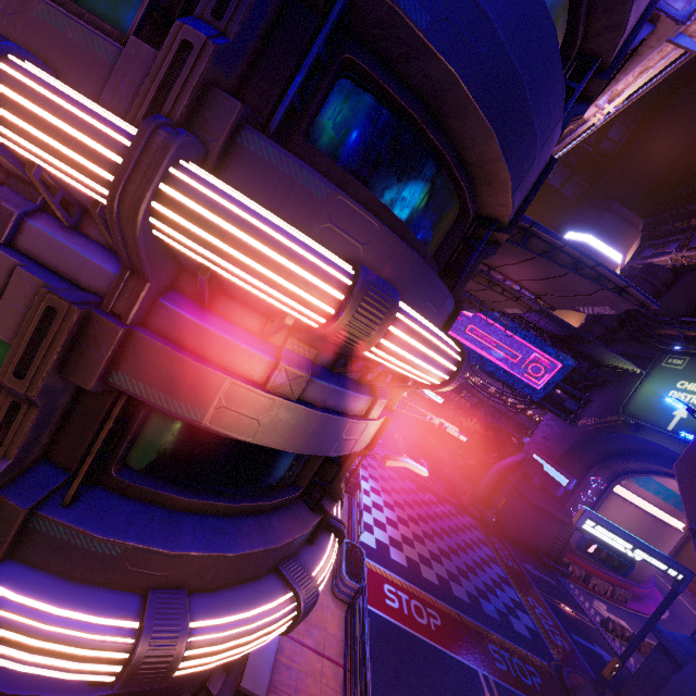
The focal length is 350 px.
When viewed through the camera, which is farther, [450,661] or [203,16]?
[450,661]

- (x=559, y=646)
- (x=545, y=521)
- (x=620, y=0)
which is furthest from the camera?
(x=545, y=521)

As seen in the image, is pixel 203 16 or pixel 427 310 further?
pixel 427 310

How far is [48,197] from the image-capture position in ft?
11.4

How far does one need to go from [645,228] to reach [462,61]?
2971 inches

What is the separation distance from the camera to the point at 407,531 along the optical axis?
66.8 feet

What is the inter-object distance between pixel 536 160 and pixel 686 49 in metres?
5.02

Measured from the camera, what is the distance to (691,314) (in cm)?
2834

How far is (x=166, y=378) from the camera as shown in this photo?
147 inches

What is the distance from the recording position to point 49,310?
3350mm

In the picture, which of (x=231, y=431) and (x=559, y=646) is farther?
(x=559, y=646)

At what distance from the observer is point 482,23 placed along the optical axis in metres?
3.62

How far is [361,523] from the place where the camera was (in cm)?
1551

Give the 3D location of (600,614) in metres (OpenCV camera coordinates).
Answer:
(18.18, 19.19, 25.02)

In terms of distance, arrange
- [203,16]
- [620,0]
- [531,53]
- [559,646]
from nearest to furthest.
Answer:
[203,16]
[531,53]
[620,0]
[559,646]

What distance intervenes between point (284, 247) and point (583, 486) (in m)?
34.5

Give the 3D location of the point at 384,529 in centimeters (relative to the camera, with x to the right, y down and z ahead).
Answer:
(201, 997, 1916)

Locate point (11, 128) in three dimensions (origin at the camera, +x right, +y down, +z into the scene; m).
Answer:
(-2.87, -1.87, 2.97)

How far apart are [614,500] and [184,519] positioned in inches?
1449

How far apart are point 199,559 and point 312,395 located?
2577mm

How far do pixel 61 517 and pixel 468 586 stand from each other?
67.5 feet

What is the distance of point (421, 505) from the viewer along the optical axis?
25062mm

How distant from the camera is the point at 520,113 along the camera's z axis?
4324 mm
